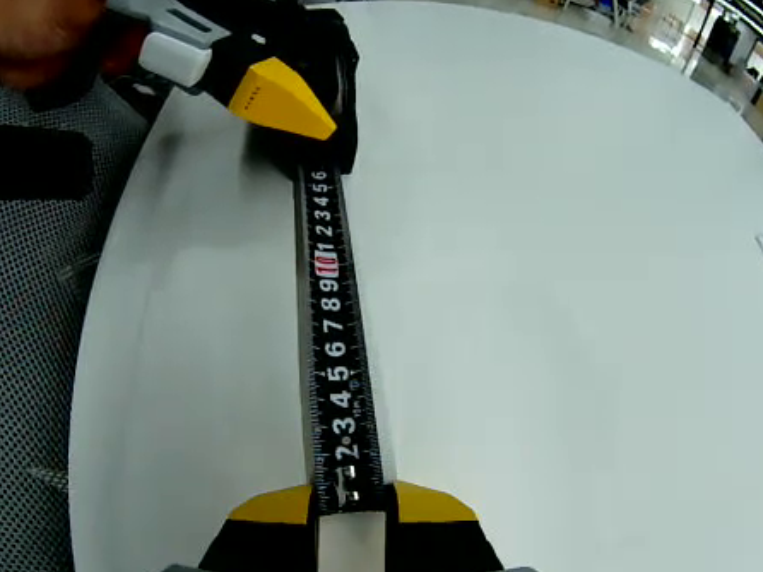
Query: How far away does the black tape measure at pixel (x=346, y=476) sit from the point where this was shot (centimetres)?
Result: 11.0 centimetres
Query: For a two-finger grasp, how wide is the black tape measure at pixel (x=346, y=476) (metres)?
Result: 0.022 metres
